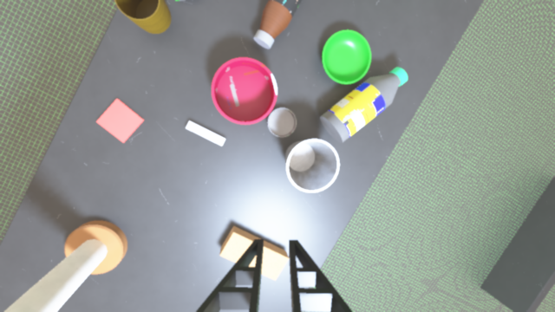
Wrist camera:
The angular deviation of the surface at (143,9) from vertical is 90°.
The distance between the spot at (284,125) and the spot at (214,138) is 125 mm.
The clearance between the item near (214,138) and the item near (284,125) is 77 mm.
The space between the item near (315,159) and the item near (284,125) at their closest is 17 mm.
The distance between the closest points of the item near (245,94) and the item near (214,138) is 34 mm.
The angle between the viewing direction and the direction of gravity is 13°.
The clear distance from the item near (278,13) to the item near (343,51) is 68 mm.
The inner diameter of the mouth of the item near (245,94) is 91 mm.
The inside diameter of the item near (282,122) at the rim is 48 mm.
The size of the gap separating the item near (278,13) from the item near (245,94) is 33 mm.
